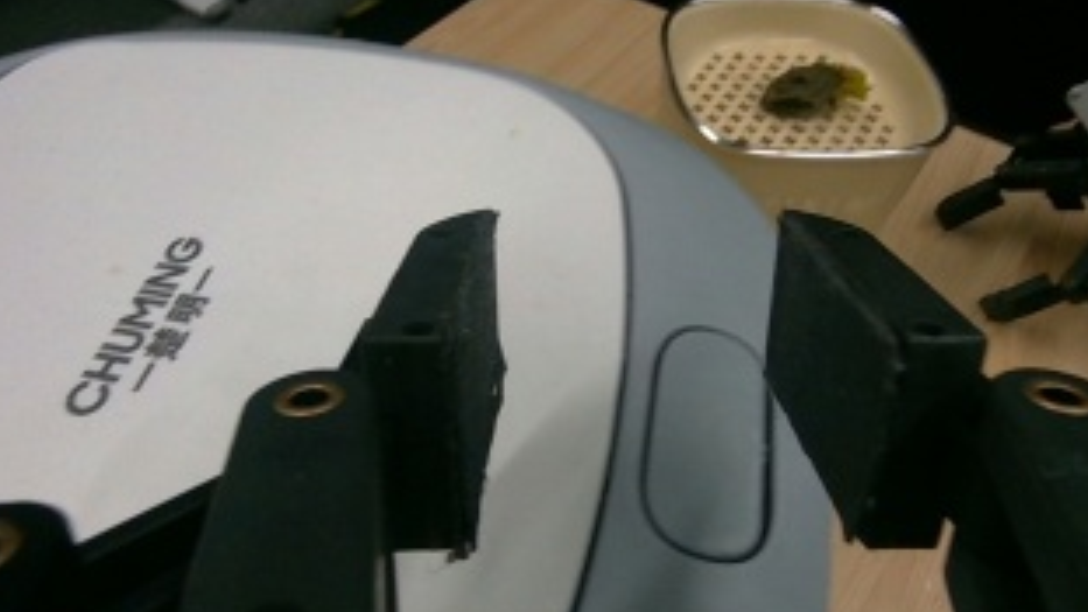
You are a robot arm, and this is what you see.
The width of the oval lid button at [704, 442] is 2.1 centimetres.
